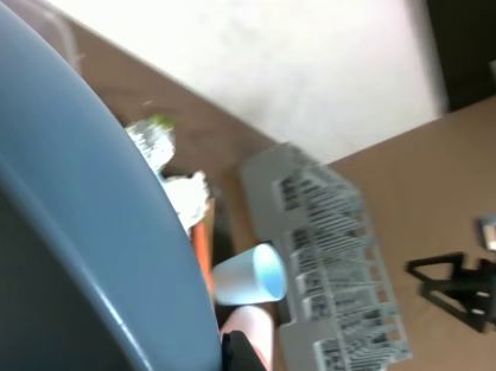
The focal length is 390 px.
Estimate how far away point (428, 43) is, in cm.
72.0
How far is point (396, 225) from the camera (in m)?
1.077
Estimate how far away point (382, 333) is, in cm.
90.5
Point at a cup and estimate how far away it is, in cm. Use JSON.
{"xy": [249, 276], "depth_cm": 48.5}
